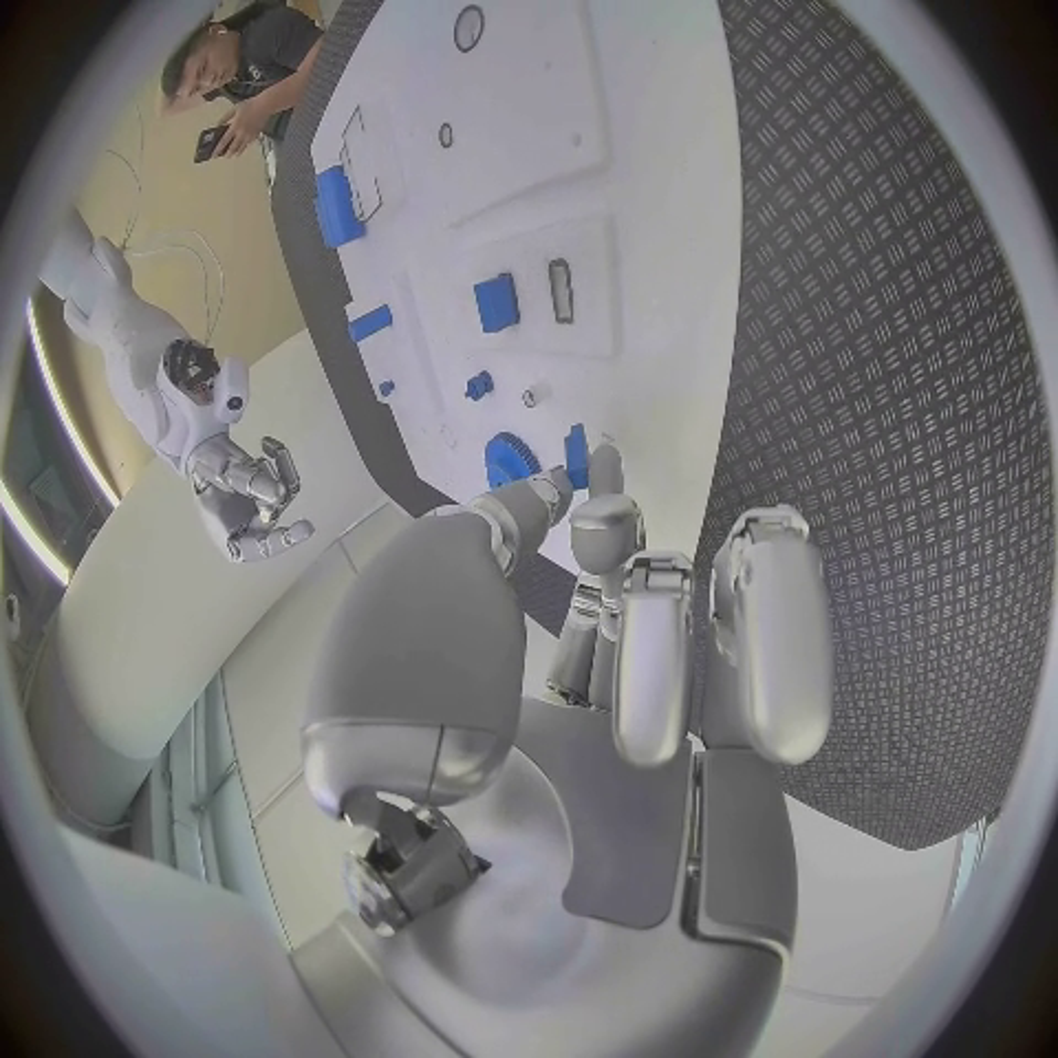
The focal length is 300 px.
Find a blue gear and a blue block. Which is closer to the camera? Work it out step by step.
Blue gear: at (508, 457), depth ≈ 21.4 cm
Blue block: at (497, 298), depth ≈ 13.0 cm
Comparison: 13.0 < 21.4
Closer: blue block
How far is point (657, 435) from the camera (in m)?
0.135
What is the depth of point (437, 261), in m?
0.159
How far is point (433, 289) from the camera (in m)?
0.177
